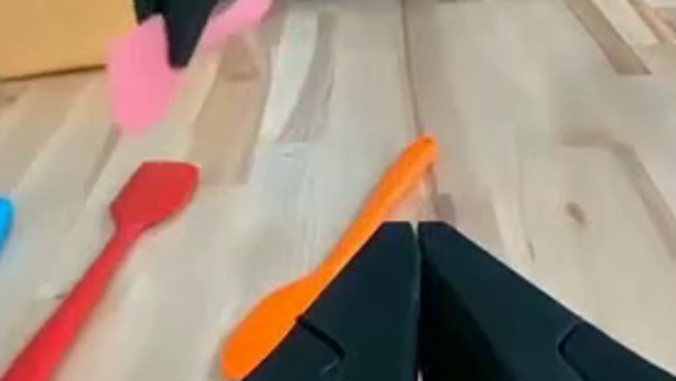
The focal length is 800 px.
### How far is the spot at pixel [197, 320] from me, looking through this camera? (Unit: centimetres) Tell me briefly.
It's 35.2 centimeters away.

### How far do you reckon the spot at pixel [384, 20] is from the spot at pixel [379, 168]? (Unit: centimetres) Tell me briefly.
I'd say 24.7 centimeters.

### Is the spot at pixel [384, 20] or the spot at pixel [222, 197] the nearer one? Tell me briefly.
That would be the spot at pixel [222, 197].

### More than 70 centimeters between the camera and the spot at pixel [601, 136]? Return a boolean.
False

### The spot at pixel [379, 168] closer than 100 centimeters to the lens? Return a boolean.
True

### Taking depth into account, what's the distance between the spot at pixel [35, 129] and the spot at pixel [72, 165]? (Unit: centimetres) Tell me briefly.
Roughly 6.5 centimeters.

